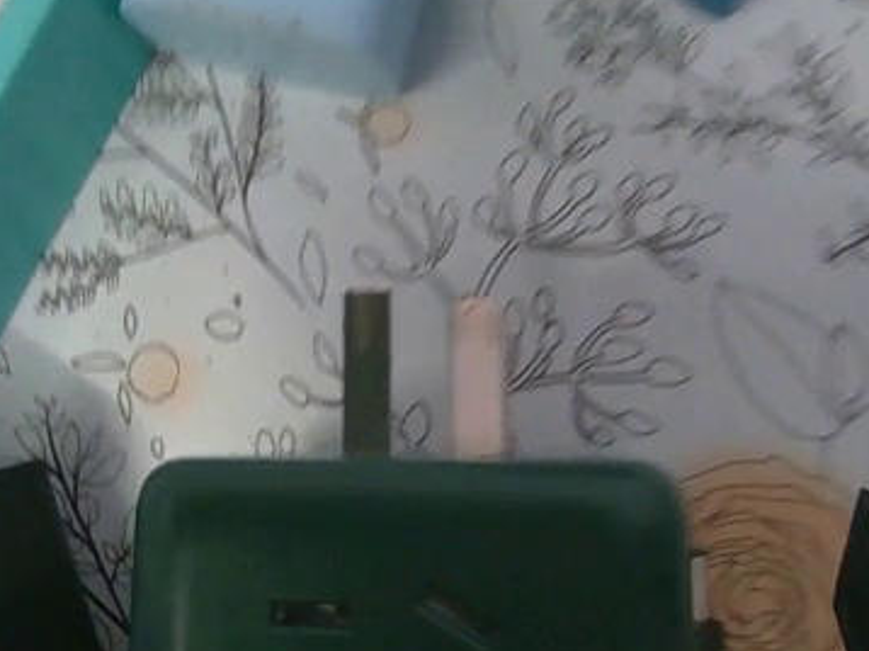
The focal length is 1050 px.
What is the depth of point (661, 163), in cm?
15.8
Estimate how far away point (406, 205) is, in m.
0.165
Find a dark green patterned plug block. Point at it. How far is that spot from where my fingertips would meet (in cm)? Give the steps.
Where the fingertips would meet: at (389, 579), depth ≈ 9.5 cm
Dark green patterned plug block: at (418, 618), depth ≈ 9.7 cm
Forward = object depth - fingertip depth = 9.7 - 9.5 = 0.2 cm
Right of the fingertips ≈ 0.3 cm
Down from the fingertips ≈ 0.4 cm
Distance = √(forward² + right² + down²) = √(0.2² + 0.3² + 0.4²) = 0.5 cm
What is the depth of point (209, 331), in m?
0.167
